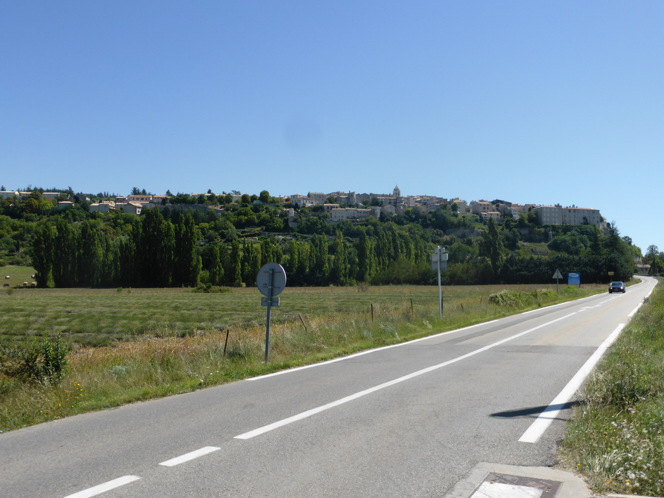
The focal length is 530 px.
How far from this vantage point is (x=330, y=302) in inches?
2039

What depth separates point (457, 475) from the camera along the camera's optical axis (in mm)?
4809

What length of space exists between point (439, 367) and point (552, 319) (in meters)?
17.1

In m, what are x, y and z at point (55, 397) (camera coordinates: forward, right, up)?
(8.22, -4.26, -2.29)

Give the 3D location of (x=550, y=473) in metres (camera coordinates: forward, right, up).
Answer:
(4.87, 2.00, -2.05)

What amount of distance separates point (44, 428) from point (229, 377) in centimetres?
387

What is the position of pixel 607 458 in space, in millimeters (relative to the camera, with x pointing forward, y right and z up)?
(4918, 2542, -1933)

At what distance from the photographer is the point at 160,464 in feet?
16.8

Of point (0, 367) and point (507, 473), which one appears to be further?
point (0, 367)

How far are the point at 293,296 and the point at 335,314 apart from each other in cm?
4344

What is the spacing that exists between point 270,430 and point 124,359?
7.63 m

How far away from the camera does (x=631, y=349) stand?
12.2m

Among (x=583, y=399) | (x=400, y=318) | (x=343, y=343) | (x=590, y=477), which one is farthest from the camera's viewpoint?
(x=400, y=318)

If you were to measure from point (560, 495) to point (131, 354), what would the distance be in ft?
38.3

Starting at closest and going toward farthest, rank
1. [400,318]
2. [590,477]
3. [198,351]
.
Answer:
[590,477]
[198,351]
[400,318]

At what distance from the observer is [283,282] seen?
12.8 m

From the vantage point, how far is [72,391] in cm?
880

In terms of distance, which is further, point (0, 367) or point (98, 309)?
point (98, 309)

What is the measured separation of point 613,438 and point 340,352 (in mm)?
8966

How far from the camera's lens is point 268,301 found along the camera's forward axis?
12570mm

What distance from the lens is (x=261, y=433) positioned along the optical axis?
20.3 ft

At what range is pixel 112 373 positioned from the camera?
411 inches

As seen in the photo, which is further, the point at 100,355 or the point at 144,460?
the point at 100,355
